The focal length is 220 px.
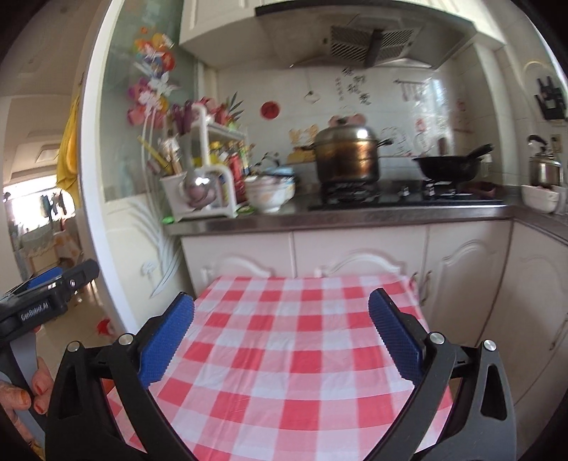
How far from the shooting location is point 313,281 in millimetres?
619

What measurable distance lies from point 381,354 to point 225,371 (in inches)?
11.23

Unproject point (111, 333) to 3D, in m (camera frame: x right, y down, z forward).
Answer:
(-1.029, 0.617, 0.906)

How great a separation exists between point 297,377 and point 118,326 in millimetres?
707

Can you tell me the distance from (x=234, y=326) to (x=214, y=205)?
380 millimetres

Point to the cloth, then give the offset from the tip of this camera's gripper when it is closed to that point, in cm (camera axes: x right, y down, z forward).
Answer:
(284, 354), offset (0.4, 19.6, 23.3)

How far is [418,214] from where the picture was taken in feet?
1.669

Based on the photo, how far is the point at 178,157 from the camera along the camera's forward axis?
0.560 m

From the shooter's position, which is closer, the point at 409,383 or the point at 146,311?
the point at 409,383

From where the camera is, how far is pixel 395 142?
924mm

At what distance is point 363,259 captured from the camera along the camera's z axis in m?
0.604

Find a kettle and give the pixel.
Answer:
[545, 166]

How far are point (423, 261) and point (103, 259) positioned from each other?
93.4 centimetres

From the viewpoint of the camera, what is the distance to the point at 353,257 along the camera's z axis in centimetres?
60.9

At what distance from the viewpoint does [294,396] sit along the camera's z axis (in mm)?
268

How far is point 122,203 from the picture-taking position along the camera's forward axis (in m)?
0.558

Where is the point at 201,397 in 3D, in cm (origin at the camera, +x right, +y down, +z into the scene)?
(-13.3, 27.9, 26.7)

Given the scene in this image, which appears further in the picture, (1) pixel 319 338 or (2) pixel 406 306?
(2) pixel 406 306

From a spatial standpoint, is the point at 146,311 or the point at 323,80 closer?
the point at 146,311
